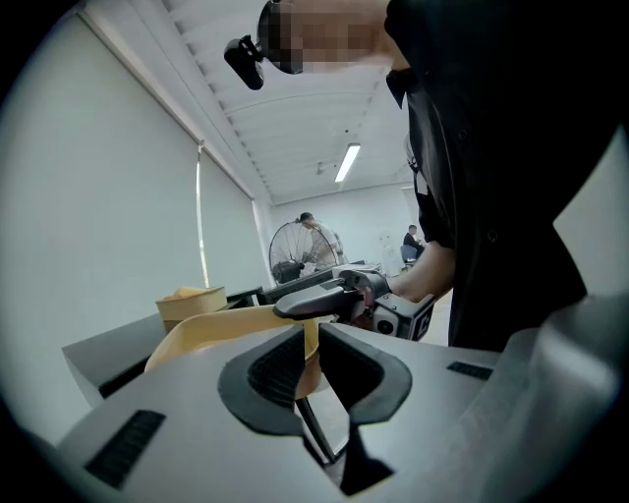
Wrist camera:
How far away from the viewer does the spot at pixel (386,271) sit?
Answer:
around 3.66 metres
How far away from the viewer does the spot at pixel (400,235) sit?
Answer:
around 3.73 metres
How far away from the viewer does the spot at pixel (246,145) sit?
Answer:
around 1.76 metres
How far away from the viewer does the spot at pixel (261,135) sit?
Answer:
around 1.66 metres
